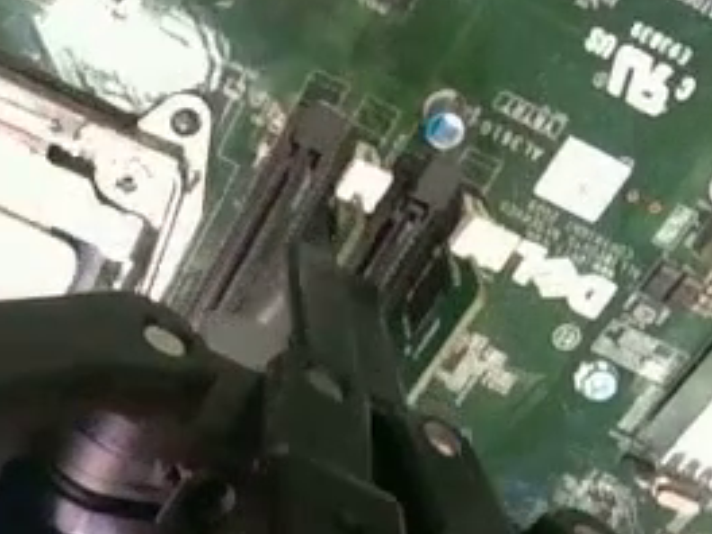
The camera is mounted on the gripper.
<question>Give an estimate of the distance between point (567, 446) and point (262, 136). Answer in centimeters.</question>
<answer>roughly 8.9 cm</answer>
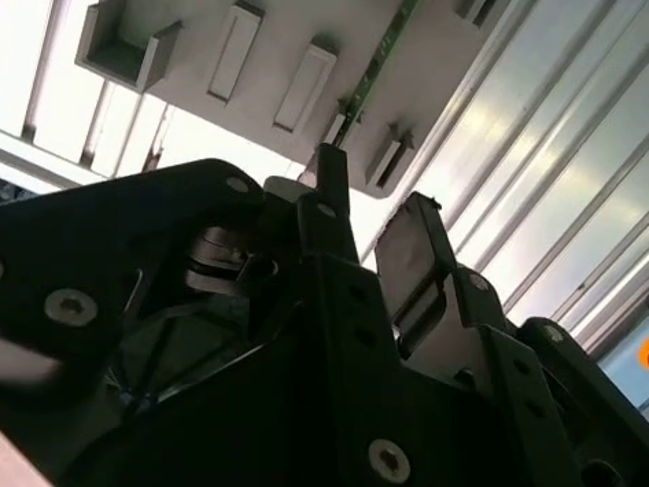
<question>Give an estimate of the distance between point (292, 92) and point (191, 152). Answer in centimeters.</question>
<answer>roughly 8.6 cm</answer>
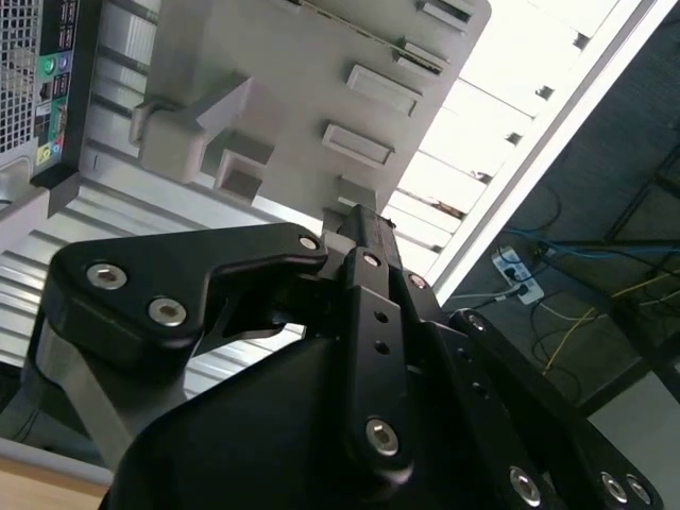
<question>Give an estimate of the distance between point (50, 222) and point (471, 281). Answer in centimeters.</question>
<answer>roughly 122.3 cm</answer>
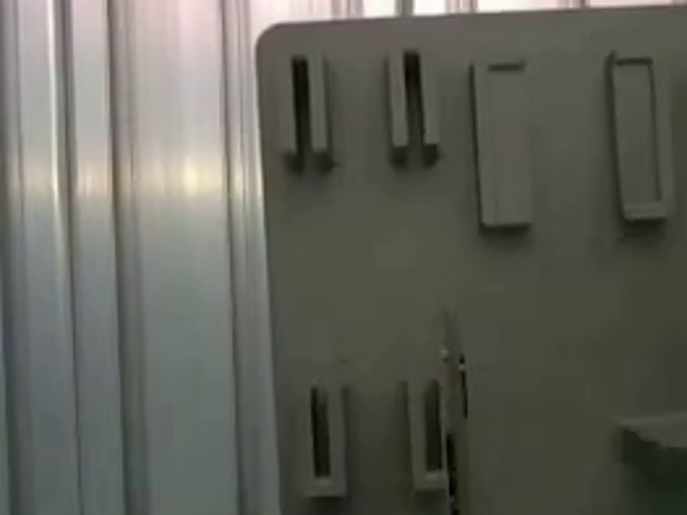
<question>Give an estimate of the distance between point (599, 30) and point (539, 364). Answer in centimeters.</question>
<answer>roughly 11.7 cm</answer>
